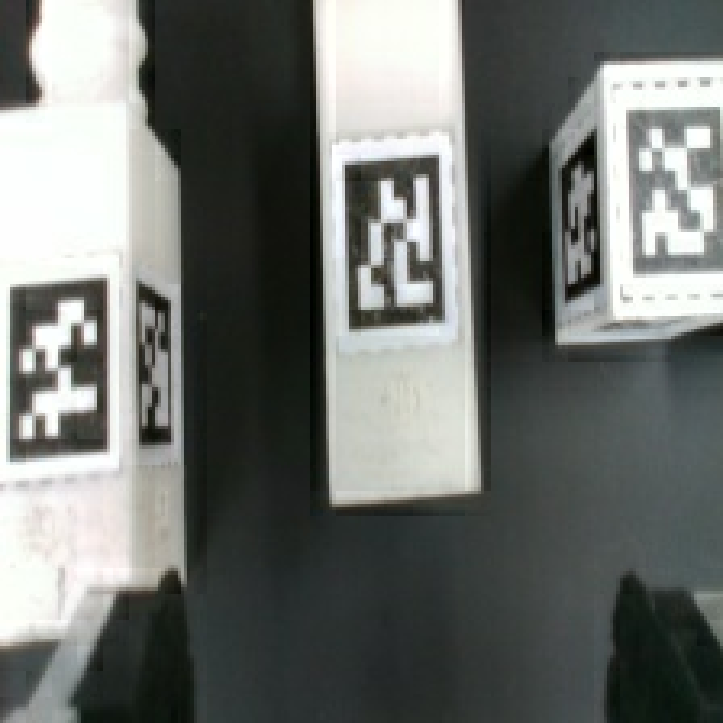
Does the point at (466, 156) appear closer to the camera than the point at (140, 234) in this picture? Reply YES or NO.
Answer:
NO
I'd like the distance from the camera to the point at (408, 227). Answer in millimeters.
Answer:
106 millimeters
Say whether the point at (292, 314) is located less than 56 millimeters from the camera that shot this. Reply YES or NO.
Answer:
NO
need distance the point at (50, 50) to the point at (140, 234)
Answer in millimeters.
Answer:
30 millimeters
